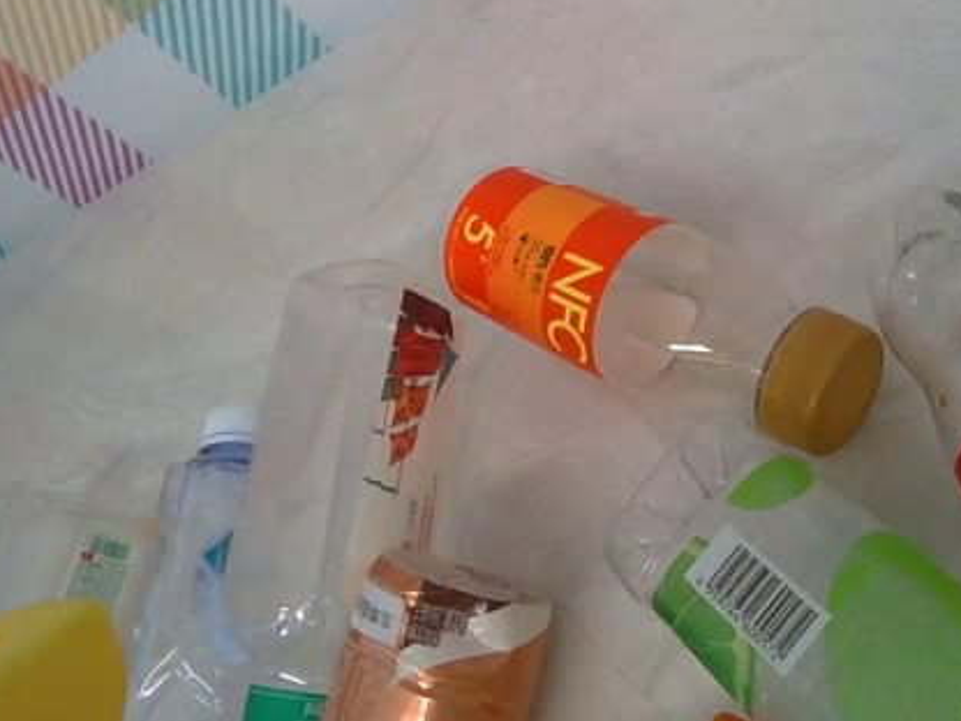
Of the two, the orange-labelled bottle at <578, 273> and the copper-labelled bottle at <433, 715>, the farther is the orange-labelled bottle.
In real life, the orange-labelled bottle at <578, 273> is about 0.15 m long.
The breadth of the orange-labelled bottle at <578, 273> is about 0.06 m.
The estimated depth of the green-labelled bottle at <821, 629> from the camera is 0.20 m.
